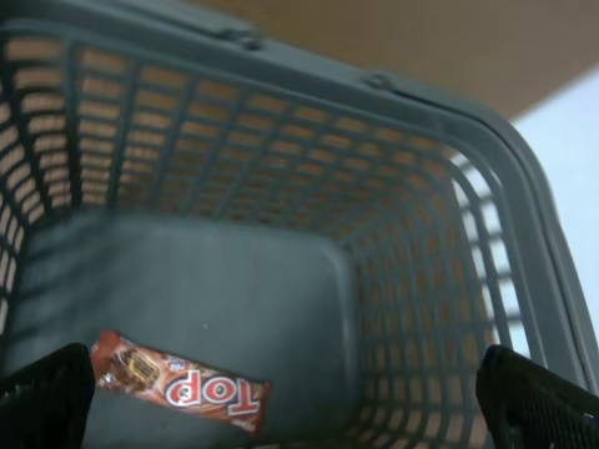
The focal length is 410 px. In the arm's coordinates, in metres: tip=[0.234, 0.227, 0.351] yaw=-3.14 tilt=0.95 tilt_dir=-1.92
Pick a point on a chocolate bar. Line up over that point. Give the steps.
Chocolate bar: at (139, 372)
Going straight down, the gripper lands at: (122, 389)
Gap right in the image ≈ 0.012 m
Gap up in the image ≈ 0.015 m
Image right, in the arm's axes = (cos(yaw), sin(yaw)) = (cos(-3.14), sin(-3.14)) = (-1.000, -0.002)
Image up, in the arm's axes = (-sin(yaw), cos(yaw)) = (0.002, -1.000)
Move = gap right × image right + gap up × image up = 0.012 × (-1.000, -0.002) + 0.015 × (0.002, -1.000) = (-0.012, -0.015) m
Goal = tip + move = (0.234, 0.227) + (-0.012, -0.015) = (0.222, 0.212) m
Length of the move = √((-0.012)² + (-0.015)²) = 0.019 m
Lined up already (within 0.02 m)? 0.019 < 0.02, so yes
